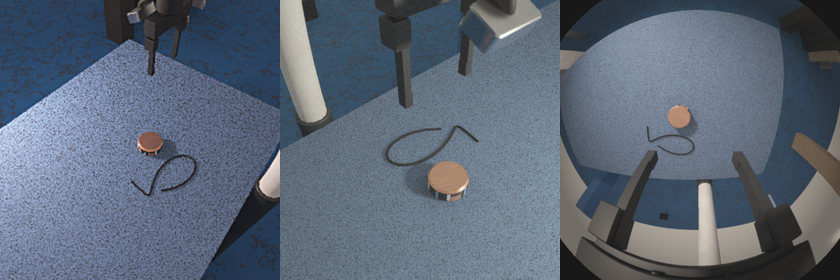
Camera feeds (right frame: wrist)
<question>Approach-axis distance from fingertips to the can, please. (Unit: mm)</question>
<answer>261 millimetres</answer>
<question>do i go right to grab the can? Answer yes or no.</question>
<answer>no</answer>
